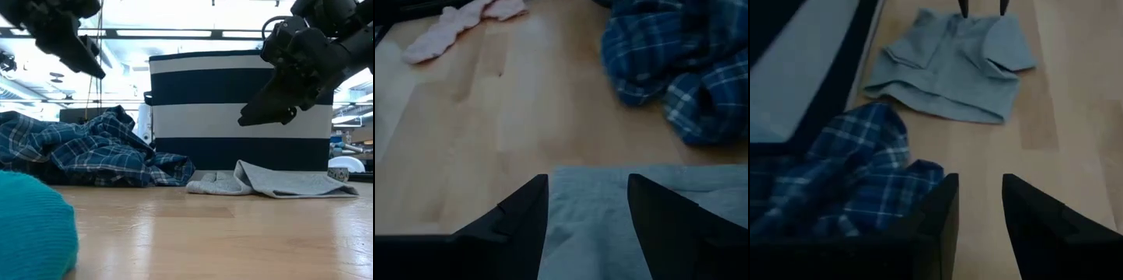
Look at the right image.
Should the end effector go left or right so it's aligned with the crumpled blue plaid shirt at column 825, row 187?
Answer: Looks like left.
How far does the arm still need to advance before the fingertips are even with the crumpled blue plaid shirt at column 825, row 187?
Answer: About 91 millimeters along the axis.
